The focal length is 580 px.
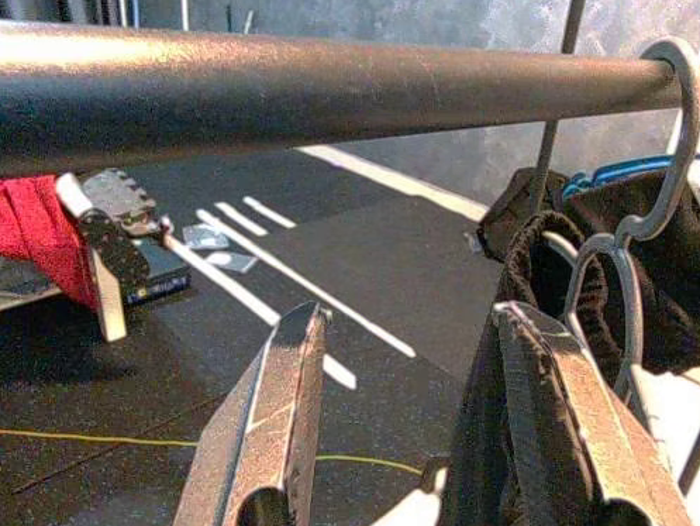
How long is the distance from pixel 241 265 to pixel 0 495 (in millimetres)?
923

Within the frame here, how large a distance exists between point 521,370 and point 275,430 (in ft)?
0.13

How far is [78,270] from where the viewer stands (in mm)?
1103

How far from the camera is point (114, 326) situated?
4.750ft

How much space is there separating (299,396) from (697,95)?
18.5cm

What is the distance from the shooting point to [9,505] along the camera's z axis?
3.403 ft

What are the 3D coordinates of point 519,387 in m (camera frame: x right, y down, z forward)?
(0.027, 0.020, 0.089)

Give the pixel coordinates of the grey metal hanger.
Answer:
(690, 119)

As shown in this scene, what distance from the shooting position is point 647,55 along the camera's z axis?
197 mm

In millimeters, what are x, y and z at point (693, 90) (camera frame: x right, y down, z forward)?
(119, -59, 189)

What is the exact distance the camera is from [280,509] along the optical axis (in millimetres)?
67

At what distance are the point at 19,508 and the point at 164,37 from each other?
46.53 inches

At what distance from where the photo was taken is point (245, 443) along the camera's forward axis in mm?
73

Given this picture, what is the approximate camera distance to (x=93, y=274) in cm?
114.4

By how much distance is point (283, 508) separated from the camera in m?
0.07
